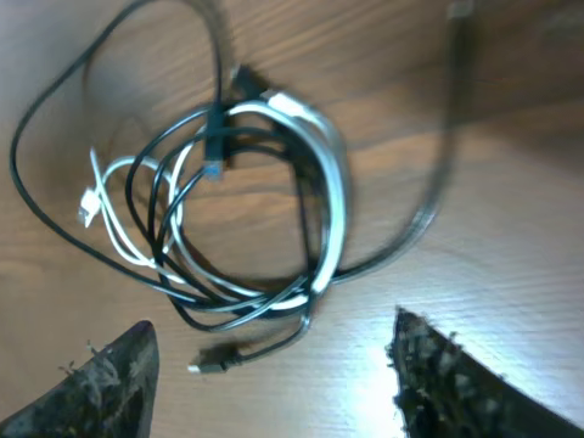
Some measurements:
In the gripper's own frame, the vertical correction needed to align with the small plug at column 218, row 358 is 0.116 meters down.
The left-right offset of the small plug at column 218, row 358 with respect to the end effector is 0.031 meters left.
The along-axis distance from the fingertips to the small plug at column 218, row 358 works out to 0.121 meters.
